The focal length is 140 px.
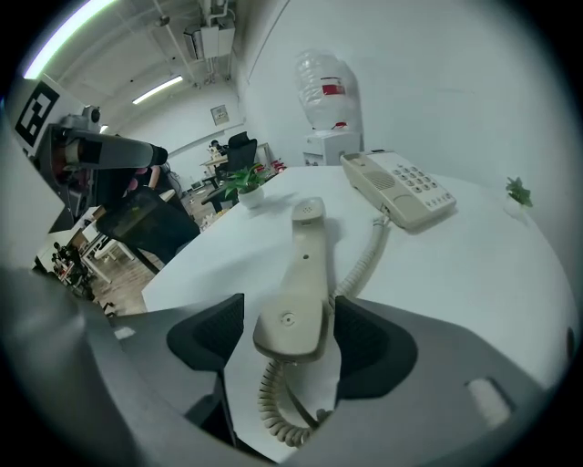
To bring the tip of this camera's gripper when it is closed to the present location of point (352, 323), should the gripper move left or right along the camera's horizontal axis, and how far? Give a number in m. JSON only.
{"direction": "right", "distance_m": 0.042}

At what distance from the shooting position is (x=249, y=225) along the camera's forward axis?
0.264 metres

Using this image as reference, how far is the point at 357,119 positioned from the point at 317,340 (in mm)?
990

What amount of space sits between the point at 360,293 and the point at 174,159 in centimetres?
529.6

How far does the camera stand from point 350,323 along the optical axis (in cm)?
6.4

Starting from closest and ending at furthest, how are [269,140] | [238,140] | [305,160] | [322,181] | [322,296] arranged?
[322,296] < [322,181] < [305,160] < [238,140] < [269,140]

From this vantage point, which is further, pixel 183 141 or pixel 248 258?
pixel 183 141

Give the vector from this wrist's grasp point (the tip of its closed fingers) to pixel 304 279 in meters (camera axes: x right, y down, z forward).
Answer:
(0.023, -0.003, 0.025)

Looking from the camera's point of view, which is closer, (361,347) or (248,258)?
(361,347)

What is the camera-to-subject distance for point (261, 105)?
1.845 metres

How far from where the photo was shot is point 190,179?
3.816 meters

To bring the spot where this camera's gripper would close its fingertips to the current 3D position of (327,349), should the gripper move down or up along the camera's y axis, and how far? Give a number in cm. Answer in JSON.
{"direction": "down", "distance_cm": 4.7}

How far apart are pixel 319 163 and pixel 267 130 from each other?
207.6 centimetres

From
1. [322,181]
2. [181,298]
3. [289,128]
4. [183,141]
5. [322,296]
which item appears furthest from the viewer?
[183,141]

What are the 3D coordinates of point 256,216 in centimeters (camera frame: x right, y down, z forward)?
(-6.8, -2.7, 28.6)

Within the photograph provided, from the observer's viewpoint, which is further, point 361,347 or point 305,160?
point 305,160

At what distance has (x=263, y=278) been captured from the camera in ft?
0.536

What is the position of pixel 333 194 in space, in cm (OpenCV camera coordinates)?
(9.9, -7.6, 28.8)

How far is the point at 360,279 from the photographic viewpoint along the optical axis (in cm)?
13.3

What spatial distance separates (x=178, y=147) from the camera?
3.170 metres

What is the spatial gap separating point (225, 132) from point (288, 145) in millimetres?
3210

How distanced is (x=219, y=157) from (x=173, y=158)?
2.482 m

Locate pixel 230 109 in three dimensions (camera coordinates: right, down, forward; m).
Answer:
(-1.748, -3.581, 3.181)

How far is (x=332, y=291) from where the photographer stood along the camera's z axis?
0.433ft

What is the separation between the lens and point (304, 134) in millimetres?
1253

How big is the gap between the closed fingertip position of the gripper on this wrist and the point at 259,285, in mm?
59

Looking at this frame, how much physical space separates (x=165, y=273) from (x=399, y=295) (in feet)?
1.182
